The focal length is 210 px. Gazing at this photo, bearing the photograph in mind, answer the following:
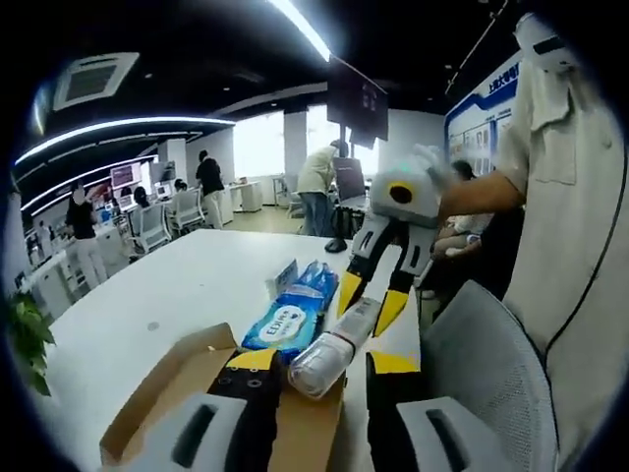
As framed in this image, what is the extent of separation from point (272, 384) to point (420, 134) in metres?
4.616

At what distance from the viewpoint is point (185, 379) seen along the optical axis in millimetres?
243

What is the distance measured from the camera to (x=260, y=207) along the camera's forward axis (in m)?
4.776

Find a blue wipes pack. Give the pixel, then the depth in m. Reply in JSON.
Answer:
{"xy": [292, 317], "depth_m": 0.386}

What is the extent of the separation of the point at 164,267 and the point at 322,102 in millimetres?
4446

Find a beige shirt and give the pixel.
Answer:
[570,226]

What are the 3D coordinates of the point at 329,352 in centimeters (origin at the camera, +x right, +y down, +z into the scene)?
(0.4, 6.2, 12.5)

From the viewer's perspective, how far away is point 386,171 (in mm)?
179

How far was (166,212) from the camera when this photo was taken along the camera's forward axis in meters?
2.348

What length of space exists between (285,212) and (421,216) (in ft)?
14.025

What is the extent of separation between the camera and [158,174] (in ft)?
7.842

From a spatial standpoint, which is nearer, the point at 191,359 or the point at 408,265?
the point at 408,265

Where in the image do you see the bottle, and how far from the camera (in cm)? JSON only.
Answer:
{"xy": [332, 350], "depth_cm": 12.7}

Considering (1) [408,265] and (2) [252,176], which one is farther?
(2) [252,176]

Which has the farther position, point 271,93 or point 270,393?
point 271,93

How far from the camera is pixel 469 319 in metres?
0.276

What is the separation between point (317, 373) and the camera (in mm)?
111

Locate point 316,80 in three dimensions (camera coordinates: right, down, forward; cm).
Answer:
(-12.6, -303.6, 258.5)

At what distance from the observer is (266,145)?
167.50 inches

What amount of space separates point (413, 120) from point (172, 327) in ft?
15.413
